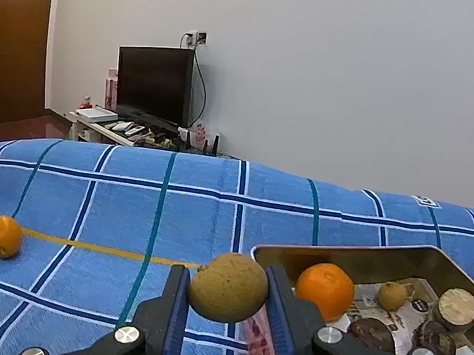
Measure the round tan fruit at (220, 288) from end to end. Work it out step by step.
Real span: about 2.8 cm
Edge pixels: (188, 288), (268, 288)
Apparent span = 268 - 188 = 80 px
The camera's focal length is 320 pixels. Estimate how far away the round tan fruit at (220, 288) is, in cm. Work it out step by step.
Depth = focal length * real span / apparent span = 320 * 2.8 / 80 = 11.2 cm
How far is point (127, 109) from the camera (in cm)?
210.2
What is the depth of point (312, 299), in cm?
21.8
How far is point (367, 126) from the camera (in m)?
1.175
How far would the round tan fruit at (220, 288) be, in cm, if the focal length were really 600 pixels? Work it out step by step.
Depth = focal length * real span / apparent span = 600 * 2.8 / 80 = 21.0 cm
